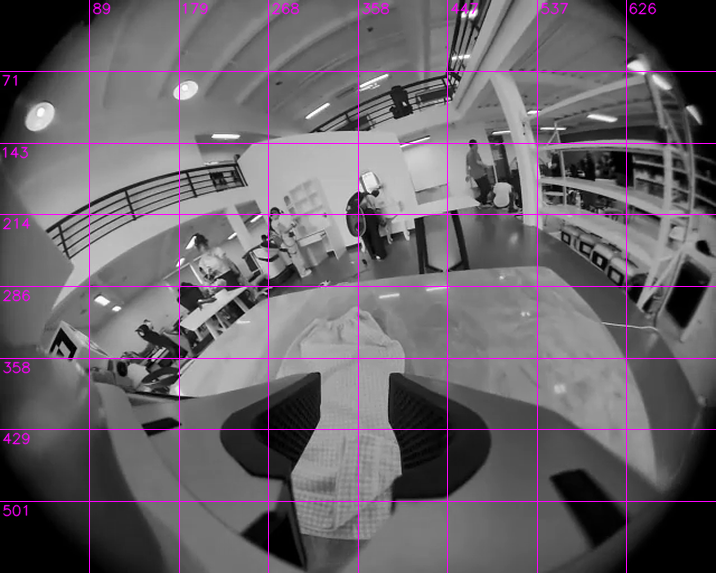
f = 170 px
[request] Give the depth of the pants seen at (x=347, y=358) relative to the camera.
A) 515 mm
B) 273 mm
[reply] B
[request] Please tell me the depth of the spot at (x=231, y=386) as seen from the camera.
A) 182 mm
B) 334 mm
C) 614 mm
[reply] B
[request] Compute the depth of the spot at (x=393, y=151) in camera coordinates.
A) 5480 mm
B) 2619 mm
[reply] B
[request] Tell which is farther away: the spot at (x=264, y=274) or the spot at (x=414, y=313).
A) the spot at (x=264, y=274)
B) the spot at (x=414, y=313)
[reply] A
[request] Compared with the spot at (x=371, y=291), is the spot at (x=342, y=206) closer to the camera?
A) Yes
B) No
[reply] B
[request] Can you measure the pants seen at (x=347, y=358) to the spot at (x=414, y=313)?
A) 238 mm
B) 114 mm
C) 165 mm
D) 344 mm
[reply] C
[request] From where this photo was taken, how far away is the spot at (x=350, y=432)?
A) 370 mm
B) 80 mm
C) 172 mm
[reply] C
